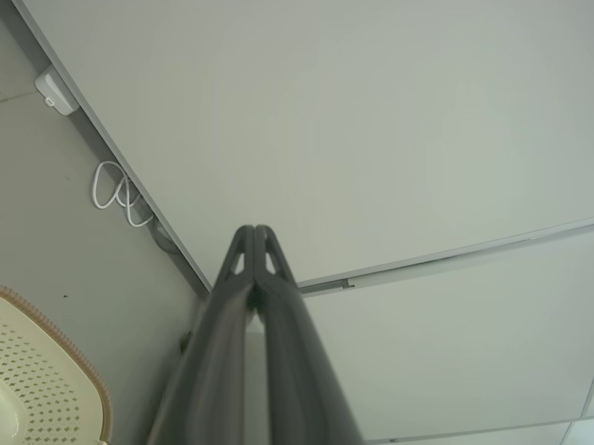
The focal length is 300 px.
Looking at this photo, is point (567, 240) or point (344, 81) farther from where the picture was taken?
Point (567, 240).
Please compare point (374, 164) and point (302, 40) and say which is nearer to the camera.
Point (302, 40).
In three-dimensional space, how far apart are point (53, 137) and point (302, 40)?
56.1 cm.
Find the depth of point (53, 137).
58.1 cm.
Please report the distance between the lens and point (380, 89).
61.6 cm.
